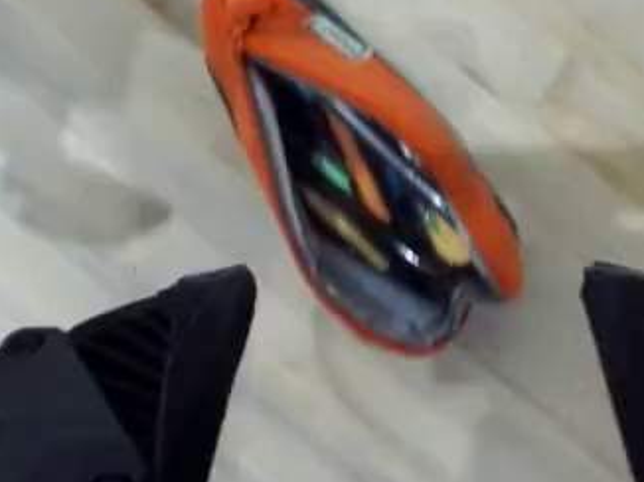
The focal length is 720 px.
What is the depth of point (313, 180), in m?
0.409
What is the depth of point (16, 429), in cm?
12.0
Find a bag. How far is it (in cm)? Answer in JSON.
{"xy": [394, 220], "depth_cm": 40.5}
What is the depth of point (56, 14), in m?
0.440
